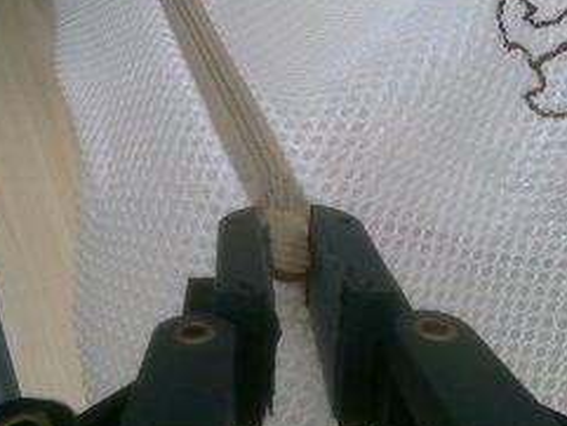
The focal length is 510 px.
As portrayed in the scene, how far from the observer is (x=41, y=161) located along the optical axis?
0.234 meters

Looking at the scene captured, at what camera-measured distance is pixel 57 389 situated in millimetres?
181

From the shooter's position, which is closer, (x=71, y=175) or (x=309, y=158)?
(x=309, y=158)

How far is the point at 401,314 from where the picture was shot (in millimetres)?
76

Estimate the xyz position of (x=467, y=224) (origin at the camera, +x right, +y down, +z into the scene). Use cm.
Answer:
(5.5, 0.4, 15.9)

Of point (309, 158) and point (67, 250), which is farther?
point (67, 250)

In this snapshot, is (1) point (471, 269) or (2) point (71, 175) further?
(2) point (71, 175)

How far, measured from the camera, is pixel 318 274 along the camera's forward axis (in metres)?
0.092

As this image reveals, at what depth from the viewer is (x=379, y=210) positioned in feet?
0.535

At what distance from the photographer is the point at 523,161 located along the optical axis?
155 millimetres

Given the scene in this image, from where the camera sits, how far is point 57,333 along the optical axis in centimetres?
19.2

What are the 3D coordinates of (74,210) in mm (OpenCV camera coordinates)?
(-92, -1, 217)

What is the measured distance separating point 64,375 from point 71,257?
1.90 inches

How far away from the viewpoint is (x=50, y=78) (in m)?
0.259

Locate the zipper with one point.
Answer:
(198,52)

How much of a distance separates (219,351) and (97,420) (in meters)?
0.017

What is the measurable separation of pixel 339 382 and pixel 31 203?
0.193 metres

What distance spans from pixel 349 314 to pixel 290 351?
33mm
